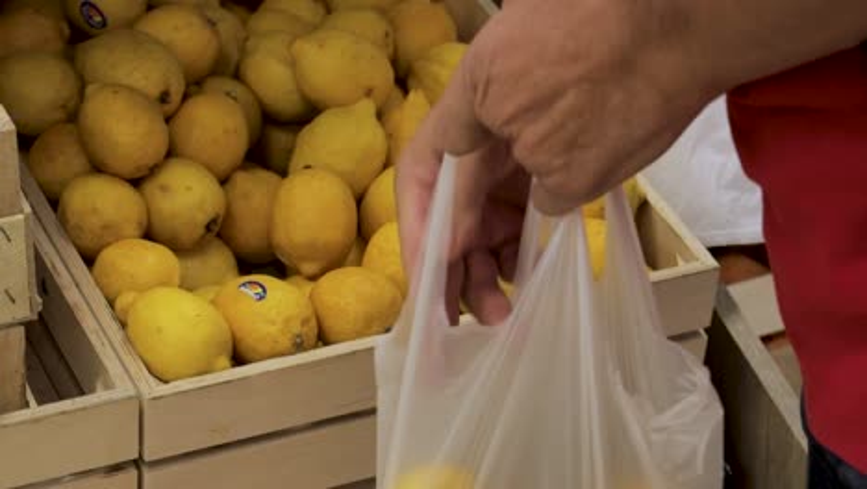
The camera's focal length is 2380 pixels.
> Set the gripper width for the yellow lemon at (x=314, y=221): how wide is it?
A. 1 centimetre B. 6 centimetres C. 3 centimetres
B
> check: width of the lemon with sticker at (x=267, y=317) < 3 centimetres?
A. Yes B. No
B
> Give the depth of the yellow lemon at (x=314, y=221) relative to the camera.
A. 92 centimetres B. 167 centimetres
B
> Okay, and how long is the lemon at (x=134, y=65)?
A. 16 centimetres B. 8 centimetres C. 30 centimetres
B
